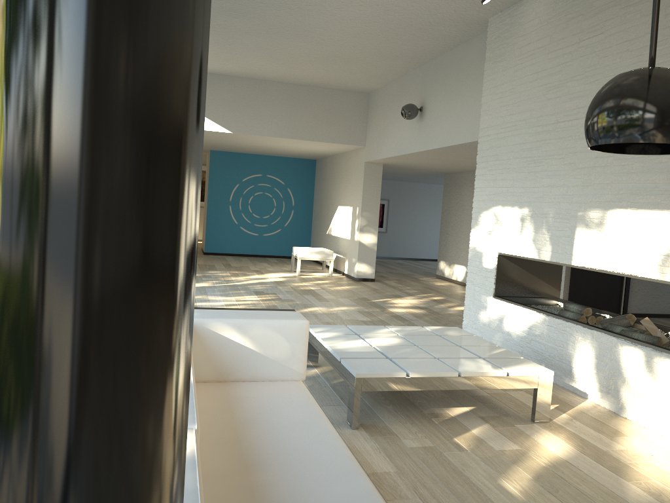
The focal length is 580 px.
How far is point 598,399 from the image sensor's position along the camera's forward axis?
384 centimetres

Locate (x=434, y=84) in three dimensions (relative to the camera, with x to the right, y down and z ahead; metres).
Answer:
(1.19, -1.92, 6.98)

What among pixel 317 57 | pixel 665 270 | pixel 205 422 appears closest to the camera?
pixel 205 422

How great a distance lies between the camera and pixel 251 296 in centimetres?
726

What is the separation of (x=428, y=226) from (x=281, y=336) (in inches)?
489

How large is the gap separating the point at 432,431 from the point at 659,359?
1.41m

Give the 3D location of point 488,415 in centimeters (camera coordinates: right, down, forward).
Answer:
(92, 102, 347)

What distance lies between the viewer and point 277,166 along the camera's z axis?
492 inches

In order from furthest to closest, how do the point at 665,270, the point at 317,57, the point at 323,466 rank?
1. the point at 317,57
2. the point at 665,270
3. the point at 323,466

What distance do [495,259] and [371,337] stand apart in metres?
1.74

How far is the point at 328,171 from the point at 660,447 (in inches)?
358

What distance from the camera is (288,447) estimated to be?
1.91m

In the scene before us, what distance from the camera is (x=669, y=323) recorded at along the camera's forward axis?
24.5 ft

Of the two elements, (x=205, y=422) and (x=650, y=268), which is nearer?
(x=205, y=422)

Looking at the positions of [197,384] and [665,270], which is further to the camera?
[665,270]

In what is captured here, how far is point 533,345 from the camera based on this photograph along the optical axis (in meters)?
4.54

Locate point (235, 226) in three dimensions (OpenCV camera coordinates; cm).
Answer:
(-211, -38, 1236)

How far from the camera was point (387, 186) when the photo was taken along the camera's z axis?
47.0 feet

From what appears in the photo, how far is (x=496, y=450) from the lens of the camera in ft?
9.70

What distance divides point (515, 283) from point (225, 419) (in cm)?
369

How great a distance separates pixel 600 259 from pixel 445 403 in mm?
1428

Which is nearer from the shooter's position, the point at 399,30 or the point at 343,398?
the point at 343,398

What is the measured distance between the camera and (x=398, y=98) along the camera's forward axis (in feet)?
26.6
